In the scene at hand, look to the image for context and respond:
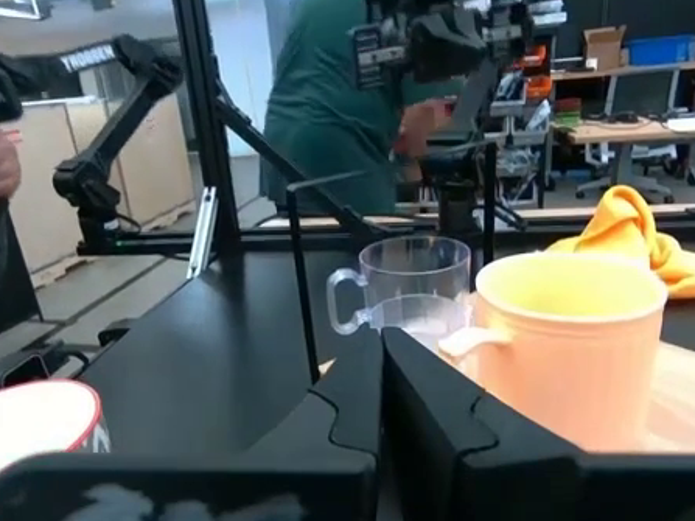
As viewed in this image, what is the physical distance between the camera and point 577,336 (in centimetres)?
22.1

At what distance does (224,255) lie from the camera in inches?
30.29

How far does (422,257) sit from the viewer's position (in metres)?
0.35

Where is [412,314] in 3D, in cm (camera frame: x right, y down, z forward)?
(3.9, 3.3, 30.3)

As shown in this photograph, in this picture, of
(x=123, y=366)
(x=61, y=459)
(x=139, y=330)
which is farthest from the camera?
(x=139, y=330)

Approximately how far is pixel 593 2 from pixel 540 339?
4409 mm

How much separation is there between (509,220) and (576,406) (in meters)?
0.54

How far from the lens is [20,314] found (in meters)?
2.48

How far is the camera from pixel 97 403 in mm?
235

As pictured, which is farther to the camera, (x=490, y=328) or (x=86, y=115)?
(x=86, y=115)

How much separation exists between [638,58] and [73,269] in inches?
167.38

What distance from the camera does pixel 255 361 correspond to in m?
0.47

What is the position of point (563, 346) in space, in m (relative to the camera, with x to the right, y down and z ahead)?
(0.095, 0.038, 0.224)

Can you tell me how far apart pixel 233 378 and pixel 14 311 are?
2.56 meters

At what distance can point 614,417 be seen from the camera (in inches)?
9.52

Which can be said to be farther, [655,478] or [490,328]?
[490,328]

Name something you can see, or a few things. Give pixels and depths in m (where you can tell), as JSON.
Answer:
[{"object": "small clear glass cup", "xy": [408, 297]}, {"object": "yellow-orange mug", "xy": [574, 346], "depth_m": 0.223}]

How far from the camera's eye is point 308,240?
76.6 centimetres
